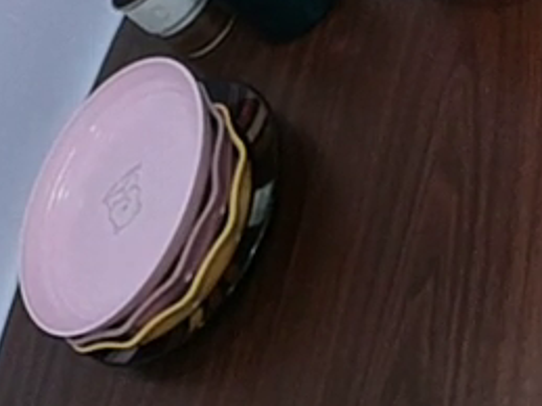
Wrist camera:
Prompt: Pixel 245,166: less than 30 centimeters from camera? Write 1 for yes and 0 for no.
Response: 0

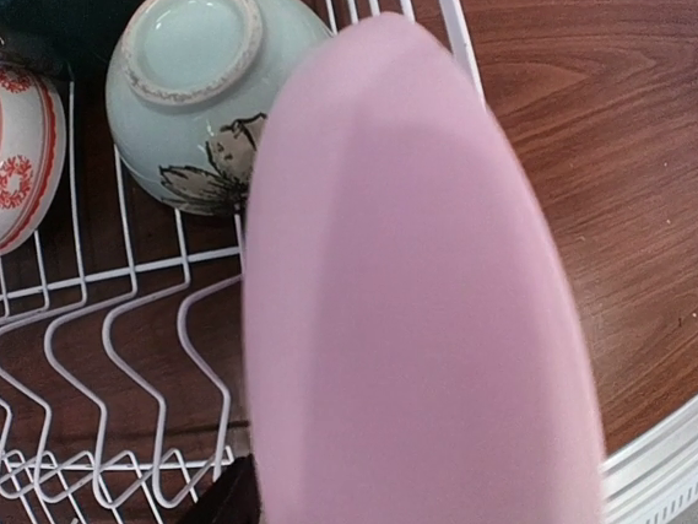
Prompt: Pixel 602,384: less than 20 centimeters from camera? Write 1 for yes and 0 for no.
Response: 0

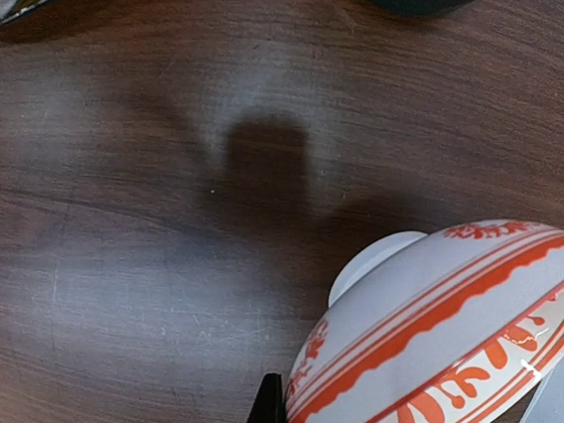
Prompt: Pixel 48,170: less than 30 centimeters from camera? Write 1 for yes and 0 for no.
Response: 1

